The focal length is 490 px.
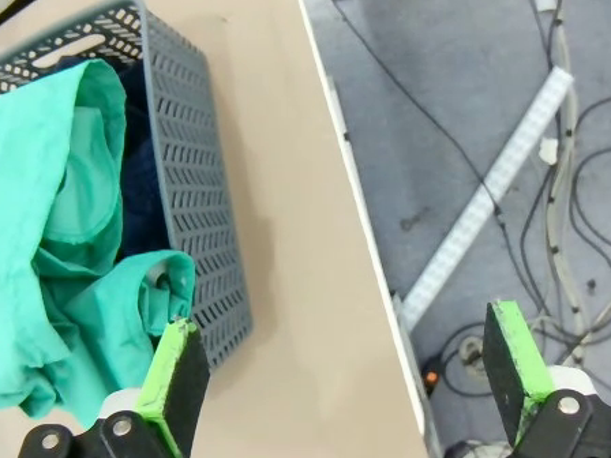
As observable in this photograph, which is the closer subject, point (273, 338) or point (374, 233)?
point (273, 338)

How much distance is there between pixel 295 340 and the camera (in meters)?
0.442

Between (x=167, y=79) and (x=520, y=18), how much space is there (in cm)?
113.5

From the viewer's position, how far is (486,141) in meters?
1.207

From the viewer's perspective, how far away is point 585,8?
110.4cm

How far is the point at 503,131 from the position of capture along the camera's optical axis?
1193 millimetres

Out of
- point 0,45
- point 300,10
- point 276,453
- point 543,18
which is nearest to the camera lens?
point 300,10

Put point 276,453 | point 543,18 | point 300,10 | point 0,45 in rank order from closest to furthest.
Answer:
point 300,10
point 276,453
point 0,45
point 543,18

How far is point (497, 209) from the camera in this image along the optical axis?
1.210 meters

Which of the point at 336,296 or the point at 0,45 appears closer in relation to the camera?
the point at 336,296

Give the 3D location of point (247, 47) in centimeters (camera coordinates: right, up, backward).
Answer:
(-5.5, 16.5, -43.3)

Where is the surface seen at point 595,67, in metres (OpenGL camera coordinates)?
(0.762, 0.430, -1.113)

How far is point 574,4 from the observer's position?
1.110 m

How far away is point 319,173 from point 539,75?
1.007m

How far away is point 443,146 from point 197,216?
98.8cm

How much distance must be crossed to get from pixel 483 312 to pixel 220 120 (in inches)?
40.04

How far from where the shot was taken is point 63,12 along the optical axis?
0.482 meters

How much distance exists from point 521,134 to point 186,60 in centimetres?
100.6

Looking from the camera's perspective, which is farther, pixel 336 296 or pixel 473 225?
pixel 473 225

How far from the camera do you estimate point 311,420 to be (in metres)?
0.445

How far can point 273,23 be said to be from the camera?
425mm

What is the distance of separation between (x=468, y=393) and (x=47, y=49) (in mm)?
1267

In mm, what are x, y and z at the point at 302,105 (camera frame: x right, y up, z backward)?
(-4, 107, -424)
